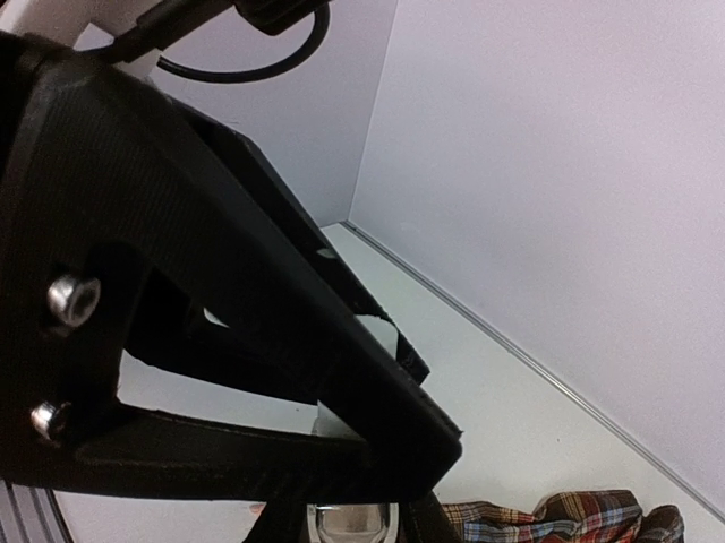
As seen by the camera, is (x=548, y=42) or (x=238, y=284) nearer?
(x=238, y=284)

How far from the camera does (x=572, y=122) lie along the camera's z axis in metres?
0.518

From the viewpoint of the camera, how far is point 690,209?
1.361 ft

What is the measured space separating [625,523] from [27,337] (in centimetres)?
58.3

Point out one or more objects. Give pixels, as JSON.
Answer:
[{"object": "little clear bottle", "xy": [351, 525]}]

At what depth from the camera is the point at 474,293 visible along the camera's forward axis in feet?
2.459

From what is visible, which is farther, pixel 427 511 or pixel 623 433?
pixel 623 433

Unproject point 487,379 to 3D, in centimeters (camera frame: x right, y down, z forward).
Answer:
(21.9, 17.6, 60.1)

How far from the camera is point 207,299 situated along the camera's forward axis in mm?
42

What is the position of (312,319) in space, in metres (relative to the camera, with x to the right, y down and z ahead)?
(-0.005, 0.006, 0.047)

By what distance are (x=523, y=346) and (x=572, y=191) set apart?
0.307 m

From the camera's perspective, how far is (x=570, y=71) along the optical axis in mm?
491

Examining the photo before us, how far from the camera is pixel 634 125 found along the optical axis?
0.445 m

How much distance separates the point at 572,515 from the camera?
37.8cm

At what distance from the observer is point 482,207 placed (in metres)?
0.686

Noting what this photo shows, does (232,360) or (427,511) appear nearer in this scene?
(427,511)

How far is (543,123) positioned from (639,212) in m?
0.209

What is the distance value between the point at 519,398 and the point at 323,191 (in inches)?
22.93
